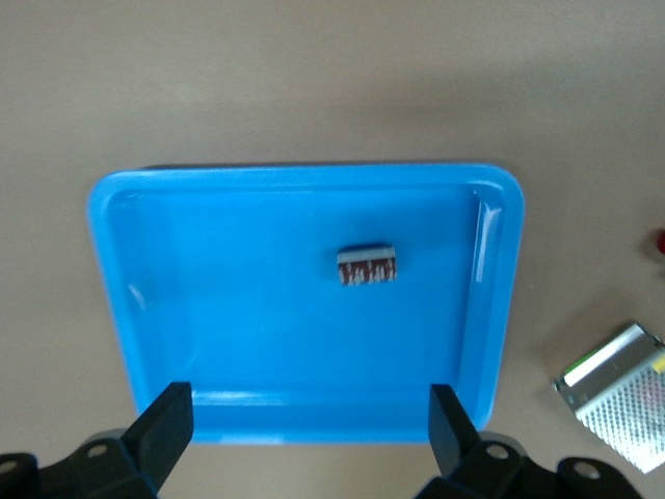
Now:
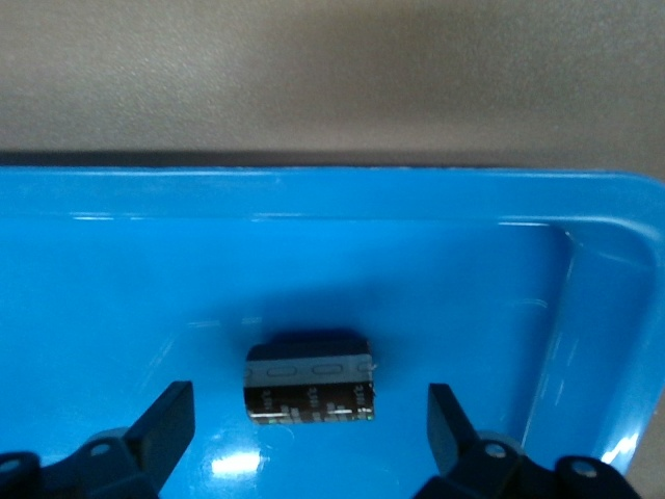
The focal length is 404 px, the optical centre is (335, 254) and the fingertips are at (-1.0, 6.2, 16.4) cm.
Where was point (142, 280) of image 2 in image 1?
[281, 220]
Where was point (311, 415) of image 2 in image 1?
[368, 275]
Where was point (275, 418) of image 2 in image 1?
[352, 278]
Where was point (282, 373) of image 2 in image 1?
[354, 256]
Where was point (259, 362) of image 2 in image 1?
[343, 253]
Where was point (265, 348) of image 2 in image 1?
[346, 247]
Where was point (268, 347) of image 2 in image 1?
[347, 247]
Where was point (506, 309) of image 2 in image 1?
[450, 229]
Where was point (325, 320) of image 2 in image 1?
[370, 236]
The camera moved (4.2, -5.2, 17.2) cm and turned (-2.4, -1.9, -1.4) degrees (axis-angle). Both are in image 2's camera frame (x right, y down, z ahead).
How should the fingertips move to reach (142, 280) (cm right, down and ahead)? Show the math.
Same point in image 1: (281, 220)
Lens distortion: small
Corrected for the turn = (281, 220) rotated by (2.4, 1.9, 1.4) degrees = (295, 202)
Disparity in x = 295 - 142 = 153 px
Pixels from centre = 295 - 335 = -40 px
Depth = (focal length * move right - pixels from centre * move ahead) / disparity = (404 * 4.2 - (-40) * 17.2) / 153 = (1696.8 - (-688)) / 153 = 2384.8 / 153 = 15.6 cm
Right of the camera = (x - centre x) * depth / focal length = (142 - 335) * 15.6 / 404 = -7.5 cm
Down from the camera = (y - centre y) * depth / focal length = (280 - 254) * 15.6 / 404 = 1.0 cm
From the fingertips = (right, down, depth) - fingertips = (-7.5, 1.0, 15.6) - (-1.0, 6.2, 16.4) = (-6.5, -5.2, -0.8) cm
Would the fingertips close on that exact spot? no
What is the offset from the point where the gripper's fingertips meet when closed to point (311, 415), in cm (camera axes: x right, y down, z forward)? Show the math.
Same point in image 1: (368, 275)
Lens distortion: small
Corrected for the turn = (368, 275) rotated by (2.4, 1.9, 1.4) degrees = (381, 259)
Disparity in y = 259 - 415 = -156 px
Pixels from centre = 259 - 254 = 5 px
Depth = (focal length * move down - pixels from centre * move ahead) / disparity = (404 * (-5.2) - 5 * 17.2) / (-156) = (-2100.8 - 86) / (-156) = -2186.8 / (-156) = 14.0 cm
Right of the camera = (x - centre x) * depth / focal length = (311 - 335) * 14.0 / 404 = -0.8 cm
Down from the camera = (y - centre y) * depth / focal length = (415 - 254) * 14.0 / 404 = 5.6 cm
From the fingertips = (right, down, depth) - fingertips = (-0.8, 5.6, 14.0) - (-1.0, 6.2, 16.4) = (0.2, -0.6, -2.4) cm
Would the fingertips close on that exact spot? yes
